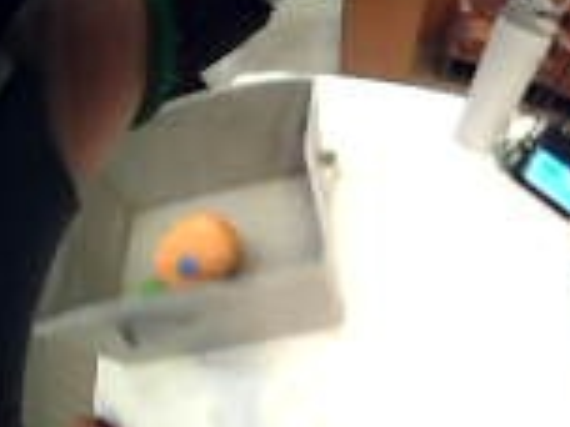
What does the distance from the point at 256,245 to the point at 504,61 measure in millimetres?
449

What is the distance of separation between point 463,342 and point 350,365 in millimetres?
144

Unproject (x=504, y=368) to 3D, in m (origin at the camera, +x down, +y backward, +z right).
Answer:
(0.195, -0.272, 0.253)

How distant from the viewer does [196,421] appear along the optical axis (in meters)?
0.338

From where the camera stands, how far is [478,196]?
0.424 metres

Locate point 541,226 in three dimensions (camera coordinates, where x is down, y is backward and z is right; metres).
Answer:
(0.011, -0.373, 0.407)

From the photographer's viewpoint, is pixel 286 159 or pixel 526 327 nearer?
pixel 526 327

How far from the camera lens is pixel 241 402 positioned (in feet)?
1.112

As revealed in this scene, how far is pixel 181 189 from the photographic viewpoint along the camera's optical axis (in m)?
0.499

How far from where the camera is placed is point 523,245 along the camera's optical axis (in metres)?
0.362

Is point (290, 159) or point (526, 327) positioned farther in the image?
point (290, 159)

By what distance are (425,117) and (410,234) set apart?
27.9cm

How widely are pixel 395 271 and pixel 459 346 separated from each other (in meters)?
0.130

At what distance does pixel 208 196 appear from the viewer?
51.9cm

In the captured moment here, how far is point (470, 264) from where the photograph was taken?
36.3 centimetres

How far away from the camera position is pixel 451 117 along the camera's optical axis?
21.30 inches

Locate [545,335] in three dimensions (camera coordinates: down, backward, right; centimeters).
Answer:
(16.4, -27.8, 33.4)

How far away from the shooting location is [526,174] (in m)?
0.400

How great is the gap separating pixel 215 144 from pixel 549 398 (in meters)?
0.567

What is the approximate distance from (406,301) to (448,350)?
82 millimetres
